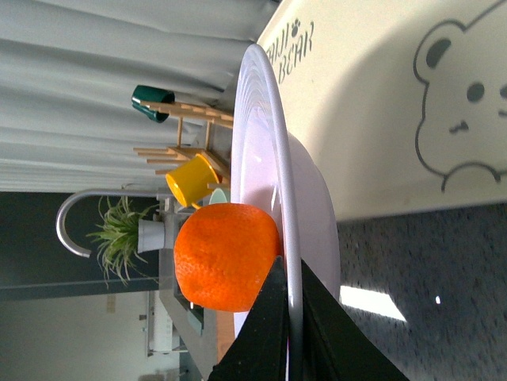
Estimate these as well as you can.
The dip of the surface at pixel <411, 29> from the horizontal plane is 1 deg.
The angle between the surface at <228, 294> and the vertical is 23 deg.
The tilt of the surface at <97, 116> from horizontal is 87 deg.
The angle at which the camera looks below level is 21 deg.
